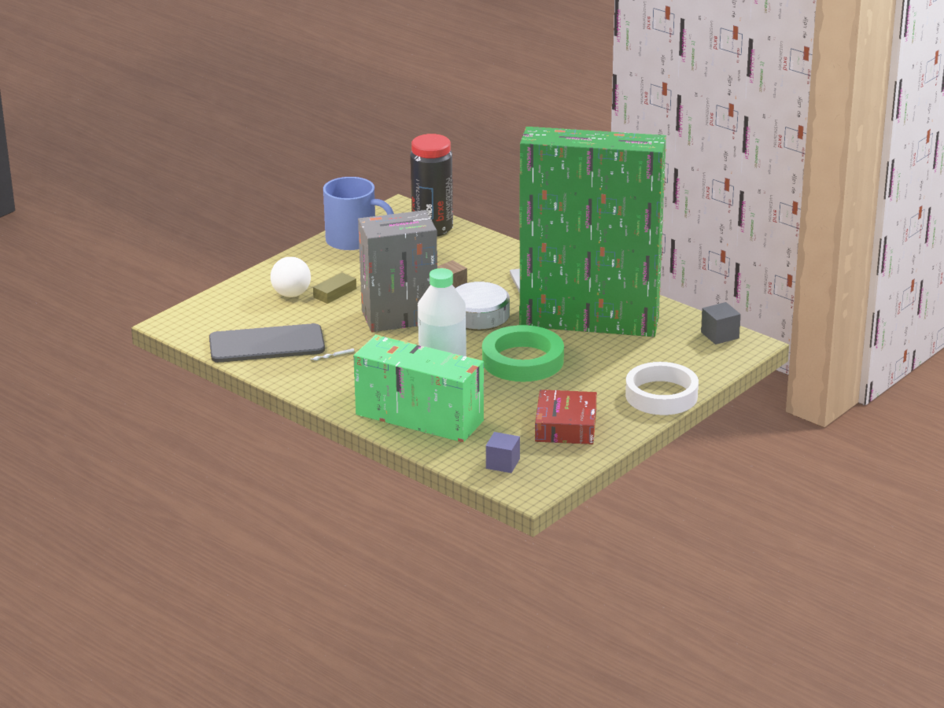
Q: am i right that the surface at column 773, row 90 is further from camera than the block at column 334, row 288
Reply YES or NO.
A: YES.
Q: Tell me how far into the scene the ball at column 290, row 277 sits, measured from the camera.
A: 10.2 ft.
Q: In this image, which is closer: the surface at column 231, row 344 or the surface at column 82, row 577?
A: The surface at column 231, row 344.
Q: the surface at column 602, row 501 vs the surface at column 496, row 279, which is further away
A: The surface at column 602, row 501.
